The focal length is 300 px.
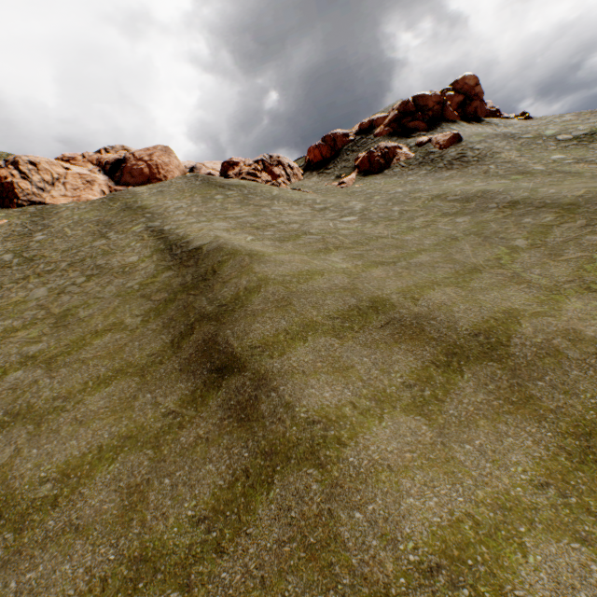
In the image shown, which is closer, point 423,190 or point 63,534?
point 63,534

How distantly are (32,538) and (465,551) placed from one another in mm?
8549

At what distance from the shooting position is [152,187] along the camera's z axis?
118 feet

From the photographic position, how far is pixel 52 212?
30.0m

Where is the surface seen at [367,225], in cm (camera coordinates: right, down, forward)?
(515, -543, 2212)

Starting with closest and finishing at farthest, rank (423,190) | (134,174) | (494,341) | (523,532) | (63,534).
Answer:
(523,532), (63,534), (494,341), (423,190), (134,174)

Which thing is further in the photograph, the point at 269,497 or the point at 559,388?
the point at 559,388

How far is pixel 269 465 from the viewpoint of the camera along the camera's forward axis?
652 centimetres

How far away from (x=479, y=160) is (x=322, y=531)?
36.0 metres

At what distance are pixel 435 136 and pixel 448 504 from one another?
40559mm

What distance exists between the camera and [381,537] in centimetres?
509

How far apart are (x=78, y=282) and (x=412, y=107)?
46.0 m

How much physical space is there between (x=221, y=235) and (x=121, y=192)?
25.6 m

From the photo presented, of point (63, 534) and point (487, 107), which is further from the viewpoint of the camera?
point (487, 107)

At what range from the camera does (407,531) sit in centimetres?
511

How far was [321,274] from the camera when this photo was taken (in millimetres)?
13352

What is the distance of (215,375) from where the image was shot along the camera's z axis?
9062 mm

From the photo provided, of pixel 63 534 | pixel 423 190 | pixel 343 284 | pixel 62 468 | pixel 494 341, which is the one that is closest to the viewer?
pixel 63 534

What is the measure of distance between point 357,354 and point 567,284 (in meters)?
9.32

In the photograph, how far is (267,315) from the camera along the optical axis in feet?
35.2

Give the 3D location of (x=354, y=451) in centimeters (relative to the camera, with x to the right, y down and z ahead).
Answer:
(119, 330, 642)

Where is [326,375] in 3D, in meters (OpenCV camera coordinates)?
(0.78, 2.19, 8.51)

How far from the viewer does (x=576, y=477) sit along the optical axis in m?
6.05
